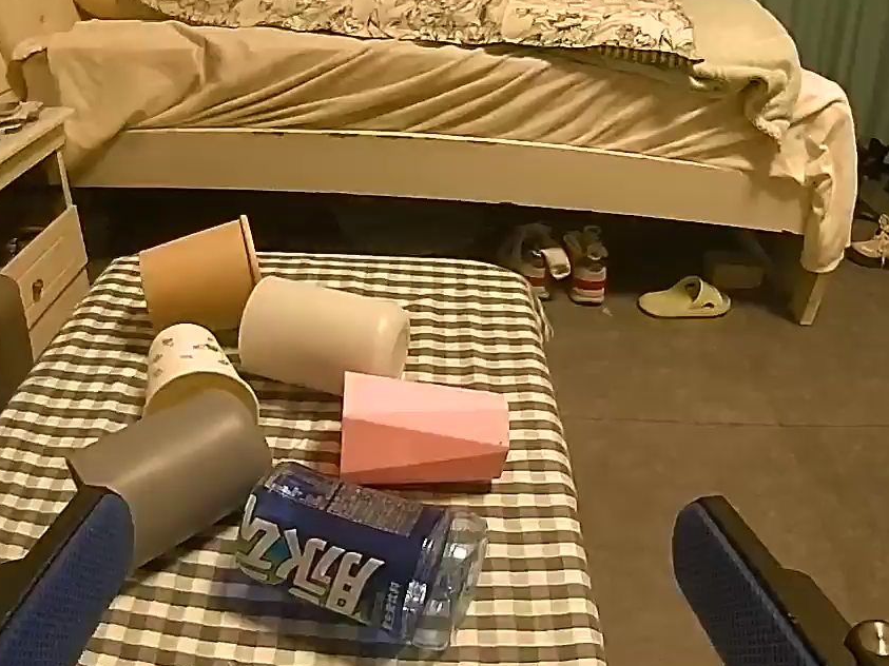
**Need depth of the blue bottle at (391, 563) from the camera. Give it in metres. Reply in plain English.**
From where the picture was taken, the blue bottle at (391, 563) is about 0.267 metres away.

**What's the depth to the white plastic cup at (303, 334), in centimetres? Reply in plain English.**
The estimated depth of the white plastic cup at (303, 334) from the camera is 41.8 centimetres.

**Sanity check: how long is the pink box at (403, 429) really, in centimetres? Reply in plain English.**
From one end to the other, the pink box at (403, 429) is roughly 9.4 centimetres.

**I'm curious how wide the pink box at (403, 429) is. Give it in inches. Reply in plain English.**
From the image, the width of the pink box at (403, 429) is estimated at 2.3 inches.

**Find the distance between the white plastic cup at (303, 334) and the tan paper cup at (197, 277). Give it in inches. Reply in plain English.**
The vector from the white plastic cup at (303, 334) to the tan paper cup at (197, 277) has a length of 4.0 inches.

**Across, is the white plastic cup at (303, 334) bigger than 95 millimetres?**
no

